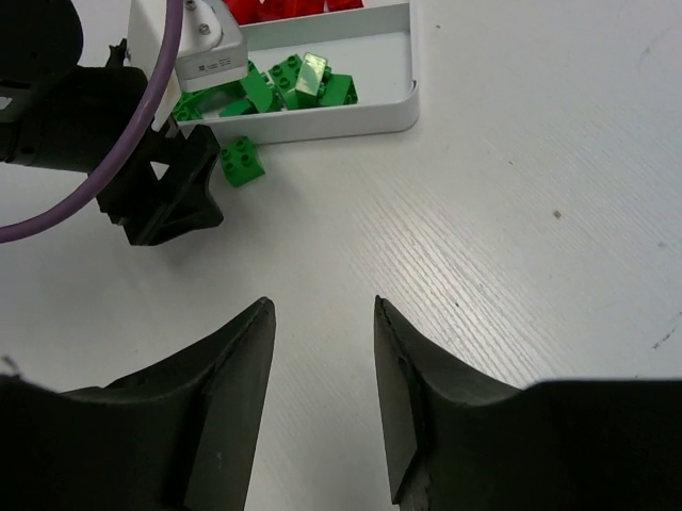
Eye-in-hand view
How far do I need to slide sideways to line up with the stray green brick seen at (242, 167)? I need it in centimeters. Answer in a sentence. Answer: Compared with the fingertips, the stray green brick seen at (242, 167) sits off to the side by 8.3 cm left.
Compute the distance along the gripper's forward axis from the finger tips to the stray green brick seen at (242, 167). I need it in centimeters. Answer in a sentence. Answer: The stray green brick seen at (242, 167) lies ahead of the gripper tips, along the gripper axis, by 21.5 cm.
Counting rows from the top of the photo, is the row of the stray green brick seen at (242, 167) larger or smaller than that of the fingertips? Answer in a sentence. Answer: The row number is smaller for the stray green brick seen at (242, 167).
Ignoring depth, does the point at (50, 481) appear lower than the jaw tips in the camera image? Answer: Yes.
